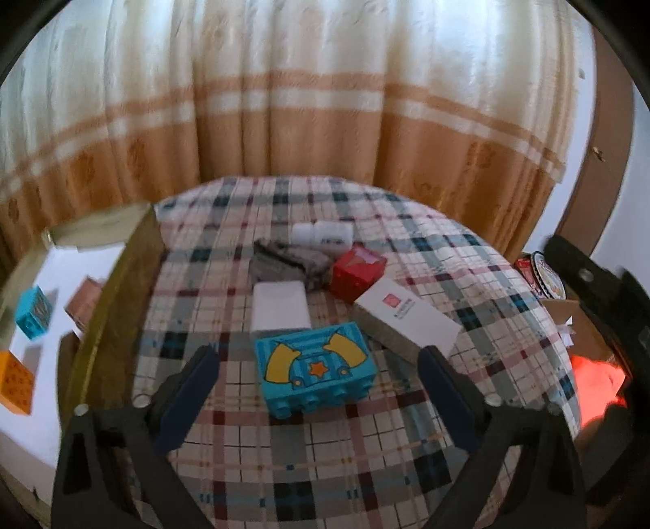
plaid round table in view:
yes
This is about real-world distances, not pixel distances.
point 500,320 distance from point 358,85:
37.2 centimeters
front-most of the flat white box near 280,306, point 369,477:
point 369,477
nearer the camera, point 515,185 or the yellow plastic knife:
can't see any yellow plastic knife
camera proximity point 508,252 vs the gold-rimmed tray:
the gold-rimmed tray
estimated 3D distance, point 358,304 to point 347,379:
6.0 centimeters
